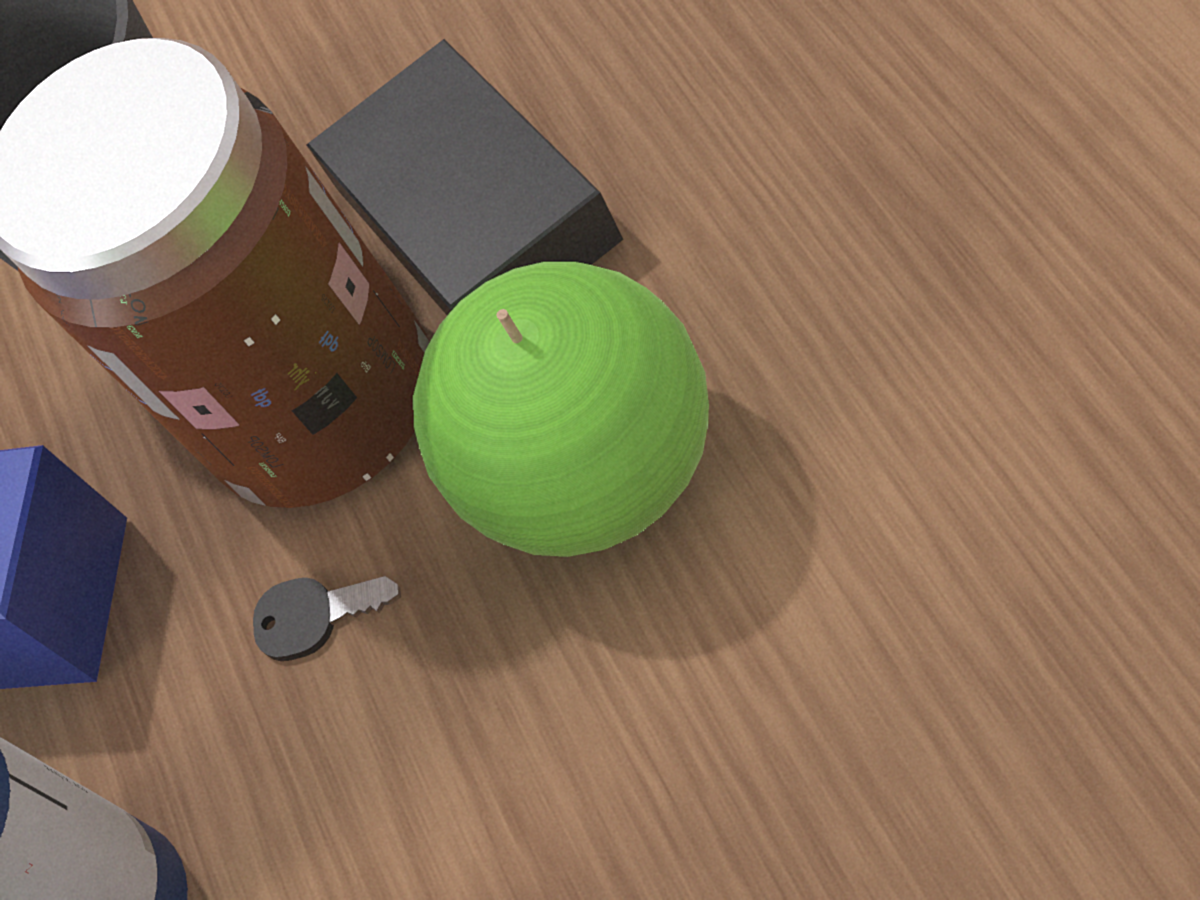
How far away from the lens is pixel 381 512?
1.519ft

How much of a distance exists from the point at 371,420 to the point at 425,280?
0.140 feet

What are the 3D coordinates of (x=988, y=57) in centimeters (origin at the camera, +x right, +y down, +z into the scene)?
(10.3, -10.4, 47.5)

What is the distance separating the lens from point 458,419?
1.303 ft

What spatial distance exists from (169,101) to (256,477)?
0.103 m

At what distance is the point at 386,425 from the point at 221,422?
45mm

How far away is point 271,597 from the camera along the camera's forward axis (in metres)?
0.456

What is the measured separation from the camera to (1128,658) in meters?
0.388

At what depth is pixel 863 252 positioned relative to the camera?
0.458 metres

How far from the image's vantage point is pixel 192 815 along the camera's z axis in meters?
0.437

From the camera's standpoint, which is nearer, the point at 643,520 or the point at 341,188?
the point at 643,520

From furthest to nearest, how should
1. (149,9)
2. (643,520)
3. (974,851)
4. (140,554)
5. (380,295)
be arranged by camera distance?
(149,9) > (140,554) > (380,295) > (643,520) > (974,851)

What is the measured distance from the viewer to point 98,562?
1.537ft

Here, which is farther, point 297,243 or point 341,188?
point 341,188

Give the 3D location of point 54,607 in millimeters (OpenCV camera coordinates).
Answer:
(-136, 39, 447)

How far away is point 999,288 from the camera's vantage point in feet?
1.447

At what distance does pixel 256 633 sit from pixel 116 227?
4.79 inches

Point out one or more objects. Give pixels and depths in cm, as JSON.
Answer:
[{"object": "jar", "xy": [209, 271], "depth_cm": 38.6}, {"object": "key", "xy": [312, 613], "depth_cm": 45.1}]
